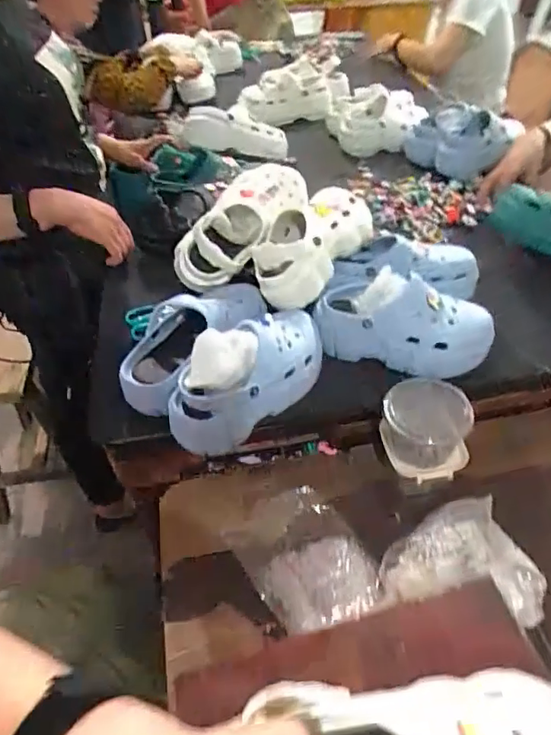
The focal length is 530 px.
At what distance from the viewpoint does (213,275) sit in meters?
0.836

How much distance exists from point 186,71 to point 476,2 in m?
0.972

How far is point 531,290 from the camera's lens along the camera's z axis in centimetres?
92.2

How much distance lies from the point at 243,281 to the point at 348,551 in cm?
42.1

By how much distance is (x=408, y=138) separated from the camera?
126.7cm

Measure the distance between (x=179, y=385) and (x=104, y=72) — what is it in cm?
107.3

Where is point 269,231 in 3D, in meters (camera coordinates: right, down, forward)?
(-0.010, -0.211, 0.826)

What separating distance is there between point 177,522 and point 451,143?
1.061m

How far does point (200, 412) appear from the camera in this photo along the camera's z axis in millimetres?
658

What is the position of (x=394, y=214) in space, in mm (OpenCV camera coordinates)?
(251, -323, 1119)

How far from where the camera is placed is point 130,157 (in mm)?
1113

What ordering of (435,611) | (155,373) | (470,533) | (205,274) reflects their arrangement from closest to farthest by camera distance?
(435,611) → (470,533) → (155,373) → (205,274)

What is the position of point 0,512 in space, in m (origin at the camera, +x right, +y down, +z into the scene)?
(-0.739, 0.390, 1.429)

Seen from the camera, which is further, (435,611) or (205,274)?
(205,274)

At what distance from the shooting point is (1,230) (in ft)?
2.460

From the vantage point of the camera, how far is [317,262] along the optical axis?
777mm

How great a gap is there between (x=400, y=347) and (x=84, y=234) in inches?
19.74

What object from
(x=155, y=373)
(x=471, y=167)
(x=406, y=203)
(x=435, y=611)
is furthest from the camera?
(x=471, y=167)

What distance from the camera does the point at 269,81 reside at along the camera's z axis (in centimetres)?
154.7

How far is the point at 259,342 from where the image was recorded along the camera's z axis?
26.83 inches

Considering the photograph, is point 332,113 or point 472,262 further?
point 332,113

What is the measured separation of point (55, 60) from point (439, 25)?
72.27 inches

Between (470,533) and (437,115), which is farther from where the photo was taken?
(437,115)
